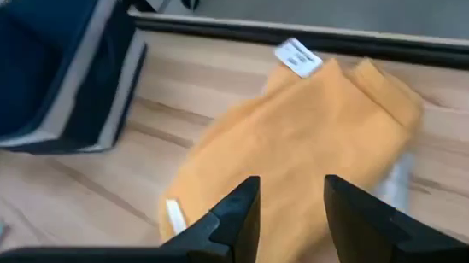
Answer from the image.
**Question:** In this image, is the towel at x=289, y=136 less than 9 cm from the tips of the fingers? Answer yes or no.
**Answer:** No

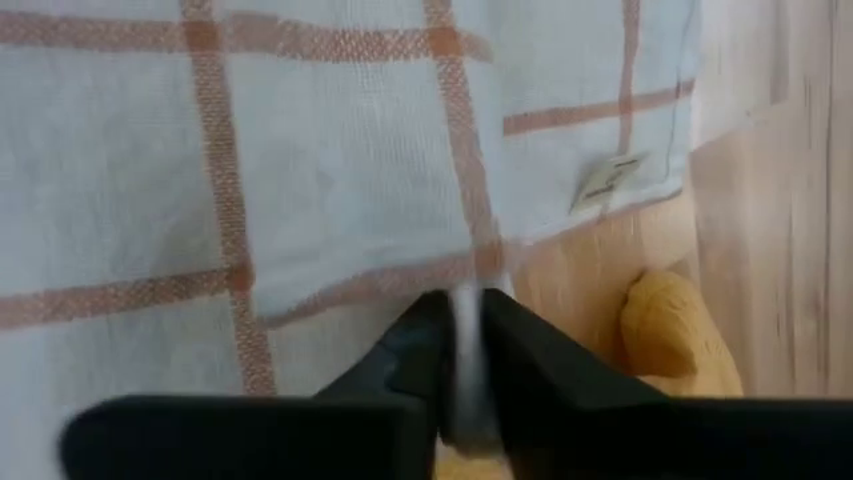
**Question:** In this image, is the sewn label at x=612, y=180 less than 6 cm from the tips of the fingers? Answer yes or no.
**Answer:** No

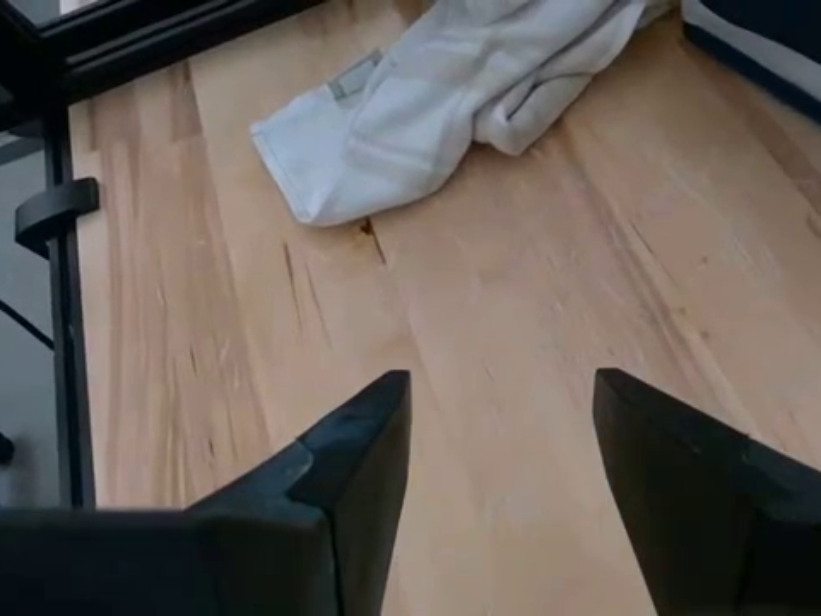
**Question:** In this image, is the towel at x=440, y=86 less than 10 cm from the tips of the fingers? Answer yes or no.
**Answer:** No

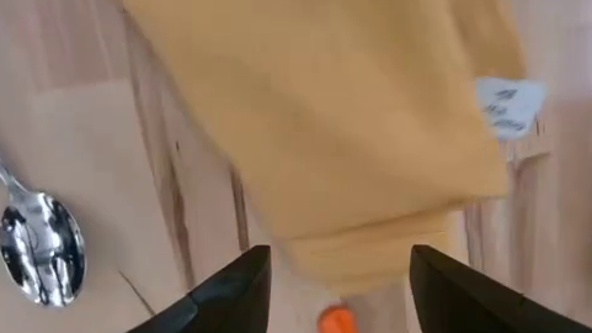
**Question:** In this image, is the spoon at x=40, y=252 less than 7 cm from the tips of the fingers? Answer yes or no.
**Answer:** No

